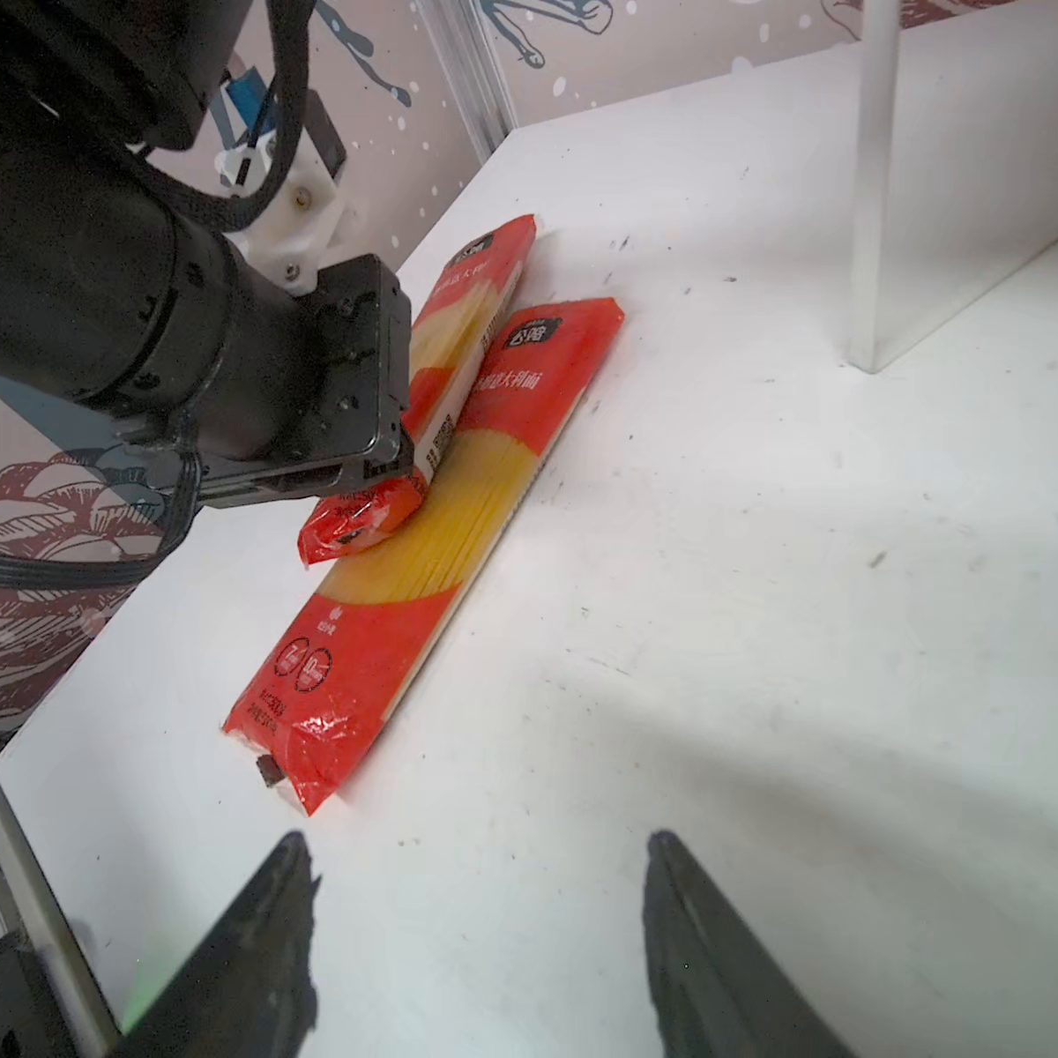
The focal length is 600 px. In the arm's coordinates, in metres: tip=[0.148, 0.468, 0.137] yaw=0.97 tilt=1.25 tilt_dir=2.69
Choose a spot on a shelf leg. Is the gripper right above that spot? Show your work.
Shelf leg: at (873, 183)
Spot straight below the gripper: (649, 976)
Error right in the picture ≈ 0.142 m
Error up in the picture ≈ 0.197 m
Picture right, in the arm's axes = (cos(yaw), sin(yaw)) = (cos(0.97), sin(0.97)) = (0.565, 0.825)
Picture up, in the arm's axes = (-sin(yaw), cos(yaw)) = (-0.825, 0.565)
Move = error right × picture right + error up × picture up = 0.142 × (0.565, 0.825) + 0.197 × (-0.825, 0.565) = (-0.082, 0.228) m
Target = tip + move = (0.148, 0.468) + (-0.082, 0.228) = (0.066, 0.696) m
Length of the move = √((-0.082)² + 0.228²) = 0.242 m
Lined up (within 0.02 m)? 0.242 ≥ 0.02, so no
